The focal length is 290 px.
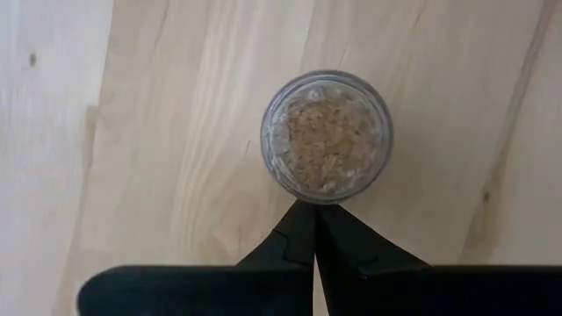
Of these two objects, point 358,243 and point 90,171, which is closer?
point 358,243

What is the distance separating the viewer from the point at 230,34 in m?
0.130

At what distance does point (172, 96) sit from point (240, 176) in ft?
0.164

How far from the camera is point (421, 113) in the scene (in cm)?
12.6

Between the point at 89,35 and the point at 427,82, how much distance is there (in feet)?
0.525

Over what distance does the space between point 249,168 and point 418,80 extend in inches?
3.39

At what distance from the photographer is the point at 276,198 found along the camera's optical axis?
0.137 m

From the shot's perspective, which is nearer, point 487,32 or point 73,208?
point 487,32

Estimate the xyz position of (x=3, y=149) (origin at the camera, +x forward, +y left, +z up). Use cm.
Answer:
(14.7, 14.6, 0.6)

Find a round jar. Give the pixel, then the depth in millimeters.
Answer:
(325, 138), 73 millimeters

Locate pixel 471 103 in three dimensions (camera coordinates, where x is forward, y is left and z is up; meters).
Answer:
(0.124, -0.083, 0.025)

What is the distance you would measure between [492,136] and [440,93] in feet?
0.098

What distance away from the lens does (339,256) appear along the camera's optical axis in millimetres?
67

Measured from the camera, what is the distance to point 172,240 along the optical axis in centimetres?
14.4

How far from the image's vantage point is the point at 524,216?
127 mm

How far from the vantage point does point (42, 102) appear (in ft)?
0.467

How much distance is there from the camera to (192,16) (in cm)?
13.0
